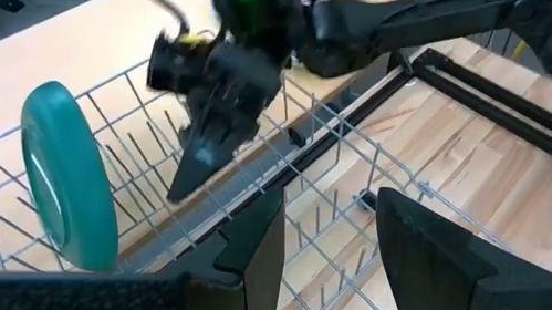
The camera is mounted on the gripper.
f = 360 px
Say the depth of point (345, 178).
Around 60.9 centimetres
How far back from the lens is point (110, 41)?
Around 86.1 centimetres
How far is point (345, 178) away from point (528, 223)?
Around 28.9 centimetres
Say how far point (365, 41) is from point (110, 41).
Around 72.7 centimetres
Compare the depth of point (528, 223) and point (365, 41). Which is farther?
Point (528, 223)
